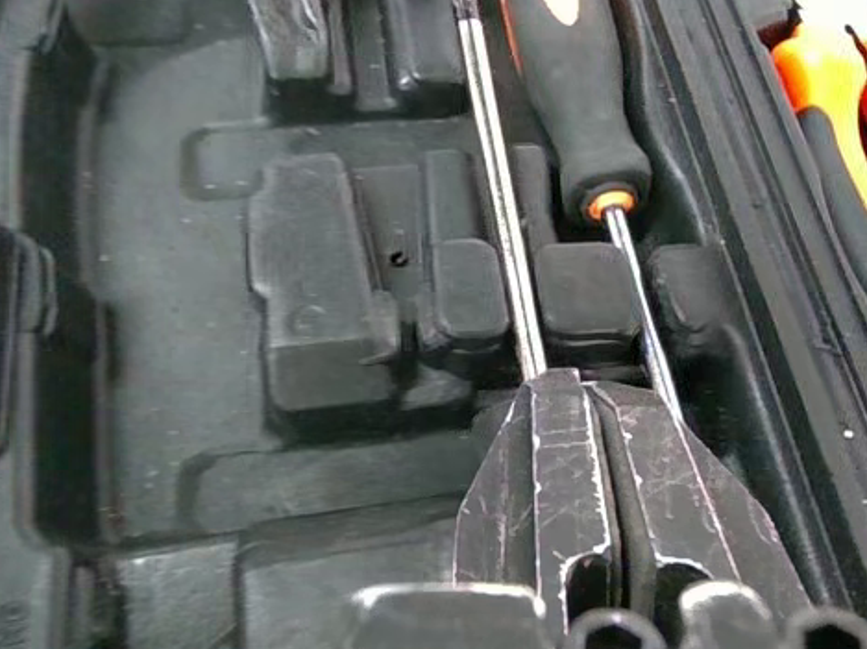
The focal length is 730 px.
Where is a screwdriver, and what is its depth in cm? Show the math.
Pixel: (570, 85)
Edges: (560, 186), (649, 163)
Size in pixels = sqrt((649 - 560)^2 + (186 - 163)^2) = 92 px
Real size: about 1.8 cm
Depth = focal length * real size / size in pixels = 730 * 1.8 / 92 = 14.3 cm
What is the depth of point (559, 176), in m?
0.149
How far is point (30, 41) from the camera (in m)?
0.142
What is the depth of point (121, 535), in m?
0.117
